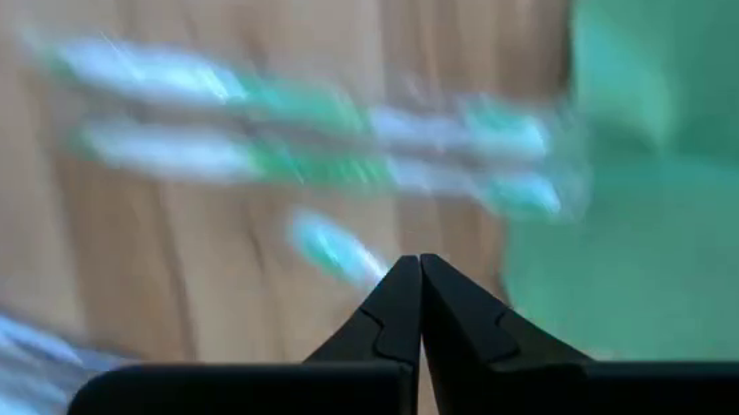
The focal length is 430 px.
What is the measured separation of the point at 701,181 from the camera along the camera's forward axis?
0.16 metres

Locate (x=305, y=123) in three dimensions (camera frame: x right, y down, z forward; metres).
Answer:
(-0.023, -0.031, 0.158)

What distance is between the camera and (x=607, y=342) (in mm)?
174

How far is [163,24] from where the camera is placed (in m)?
0.15

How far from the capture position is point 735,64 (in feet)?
0.48

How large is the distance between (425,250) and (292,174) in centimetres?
5.9

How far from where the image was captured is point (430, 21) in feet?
0.51

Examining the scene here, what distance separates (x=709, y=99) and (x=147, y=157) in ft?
0.68

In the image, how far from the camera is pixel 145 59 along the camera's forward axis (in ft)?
0.50

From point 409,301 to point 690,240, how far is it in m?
0.14

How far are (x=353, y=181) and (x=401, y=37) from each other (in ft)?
0.18

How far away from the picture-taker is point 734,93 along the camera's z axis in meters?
0.15

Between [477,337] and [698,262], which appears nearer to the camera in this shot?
[477,337]

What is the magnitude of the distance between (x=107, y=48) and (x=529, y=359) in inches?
6.51

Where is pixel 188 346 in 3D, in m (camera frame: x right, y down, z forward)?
(-0.070, 0.054, 0.171)

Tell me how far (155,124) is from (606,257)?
177 mm

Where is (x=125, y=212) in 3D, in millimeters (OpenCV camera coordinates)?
(-90, 2, 161)

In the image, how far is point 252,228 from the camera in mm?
164

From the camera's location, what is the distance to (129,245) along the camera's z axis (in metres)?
0.16
